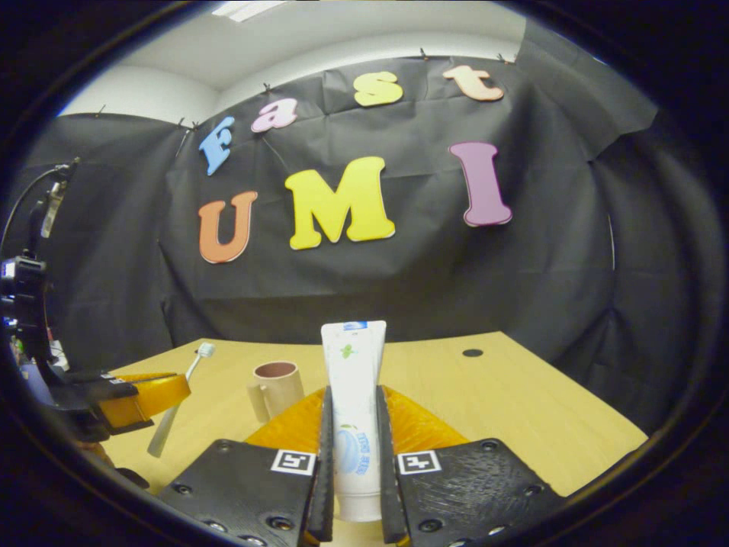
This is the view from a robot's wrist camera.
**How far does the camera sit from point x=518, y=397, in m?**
0.32 m

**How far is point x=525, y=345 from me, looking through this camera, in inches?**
26 in

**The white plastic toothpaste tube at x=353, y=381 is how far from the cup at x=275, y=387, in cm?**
28 cm

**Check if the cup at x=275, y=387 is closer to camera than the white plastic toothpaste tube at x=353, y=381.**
no

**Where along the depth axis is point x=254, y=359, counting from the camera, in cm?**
64 cm

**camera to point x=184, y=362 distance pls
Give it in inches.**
21 in

